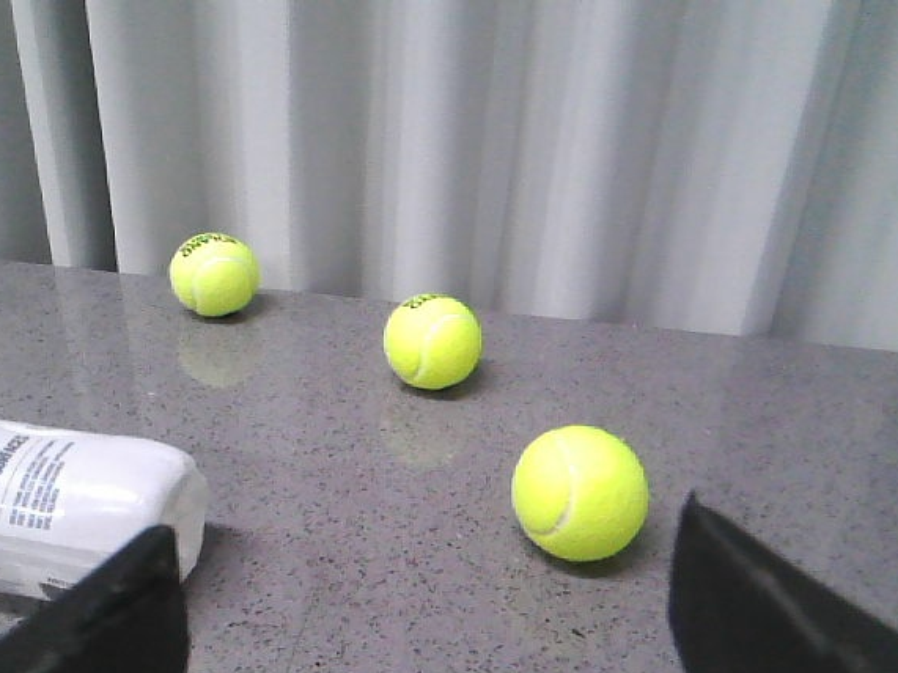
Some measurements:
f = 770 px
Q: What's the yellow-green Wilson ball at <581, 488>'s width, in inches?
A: 2.6 in
